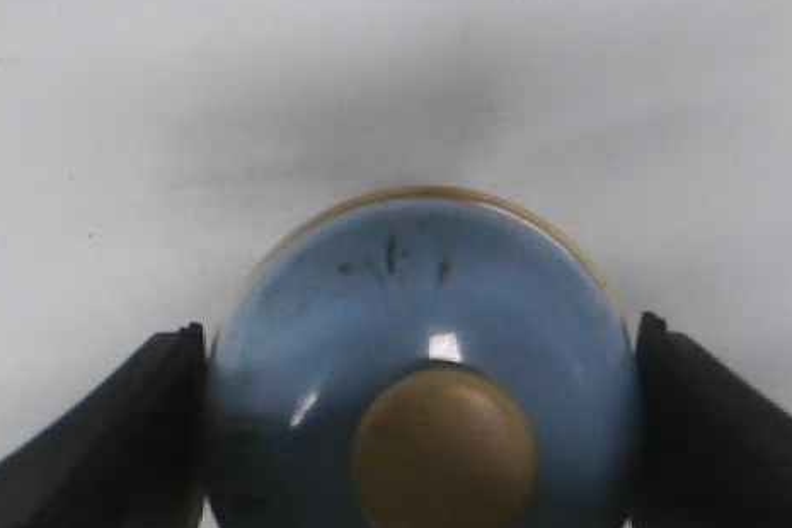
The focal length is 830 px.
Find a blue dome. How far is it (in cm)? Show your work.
Location: (297, 338)
Opposite edges: (205, 422), (639, 410)
Size in pixels = √((639 − 205)² + (422 − 410)²) = 434 px
Physical size ≈ 5.2 cm
Depth = focal length × physical size / size in pixels = 830 × 5.2 / 434 = 9.9 cm
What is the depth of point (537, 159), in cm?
18.9
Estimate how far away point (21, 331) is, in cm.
17.9
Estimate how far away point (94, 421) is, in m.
0.089
